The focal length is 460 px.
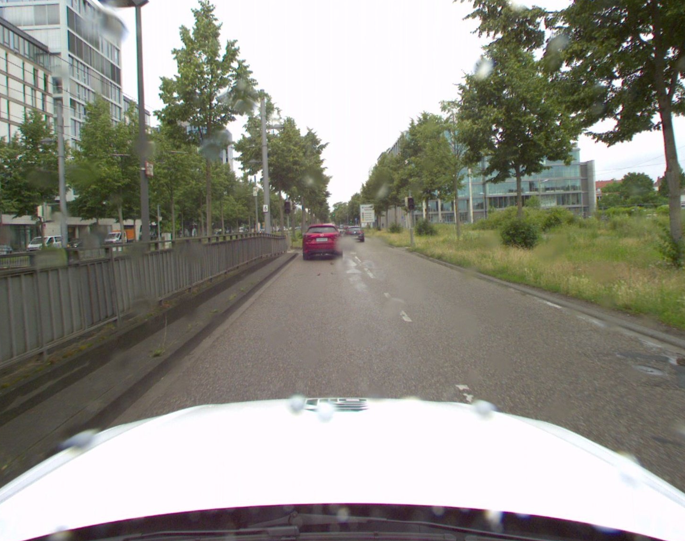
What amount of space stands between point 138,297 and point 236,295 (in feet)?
10.8

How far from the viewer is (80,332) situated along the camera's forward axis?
4.49 m

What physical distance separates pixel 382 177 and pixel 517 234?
1630 inches

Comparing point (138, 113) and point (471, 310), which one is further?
point (471, 310)

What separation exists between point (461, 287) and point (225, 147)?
22.7 ft

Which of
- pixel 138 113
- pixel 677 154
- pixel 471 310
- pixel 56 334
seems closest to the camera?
pixel 56 334

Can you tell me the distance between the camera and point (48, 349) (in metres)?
4.04

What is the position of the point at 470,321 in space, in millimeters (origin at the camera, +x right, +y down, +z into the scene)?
(1971, 753, 7380)

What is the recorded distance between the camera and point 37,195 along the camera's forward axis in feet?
124

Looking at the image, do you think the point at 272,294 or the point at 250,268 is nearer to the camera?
the point at 272,294

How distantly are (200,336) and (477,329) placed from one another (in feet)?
12.6

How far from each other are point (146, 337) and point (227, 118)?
25.1ft

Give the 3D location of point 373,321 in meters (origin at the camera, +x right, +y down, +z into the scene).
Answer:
(0.46, 0.78, 7.46)

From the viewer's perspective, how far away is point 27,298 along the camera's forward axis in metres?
3.78

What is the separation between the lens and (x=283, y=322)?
7.41m

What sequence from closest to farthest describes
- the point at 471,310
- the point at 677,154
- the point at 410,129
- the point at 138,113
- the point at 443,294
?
the point at 138,113, the point at 471,310, the point at 443,294, the point at 677,154, the point at 410,129

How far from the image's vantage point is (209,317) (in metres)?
7.09

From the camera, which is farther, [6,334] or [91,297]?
[91,297]

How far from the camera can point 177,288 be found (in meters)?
7.51

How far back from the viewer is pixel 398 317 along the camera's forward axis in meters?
7.78

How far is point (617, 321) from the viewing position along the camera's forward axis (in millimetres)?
7167

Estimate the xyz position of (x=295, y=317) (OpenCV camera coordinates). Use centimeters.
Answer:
(-80, 76, 774)

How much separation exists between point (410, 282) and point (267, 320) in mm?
5500
